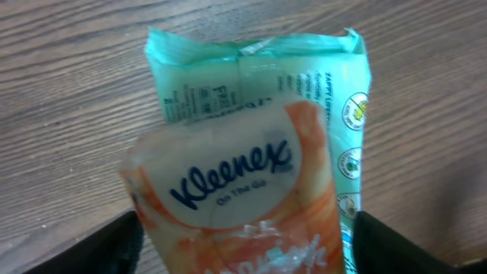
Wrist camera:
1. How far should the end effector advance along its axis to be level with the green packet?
0.8 cm.
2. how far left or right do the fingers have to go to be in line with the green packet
Left 0.9 cm.
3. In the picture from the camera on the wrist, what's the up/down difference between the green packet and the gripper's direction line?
Up 5.5 cm.
